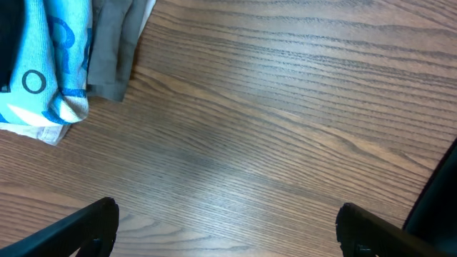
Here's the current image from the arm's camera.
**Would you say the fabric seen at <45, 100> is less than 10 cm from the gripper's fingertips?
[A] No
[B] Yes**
[A]

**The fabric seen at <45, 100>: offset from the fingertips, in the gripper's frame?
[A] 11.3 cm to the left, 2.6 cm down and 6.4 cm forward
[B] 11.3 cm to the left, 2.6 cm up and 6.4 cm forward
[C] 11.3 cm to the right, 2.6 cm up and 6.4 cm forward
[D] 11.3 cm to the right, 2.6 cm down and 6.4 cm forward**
[B]

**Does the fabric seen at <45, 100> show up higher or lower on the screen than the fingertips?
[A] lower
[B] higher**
[B]

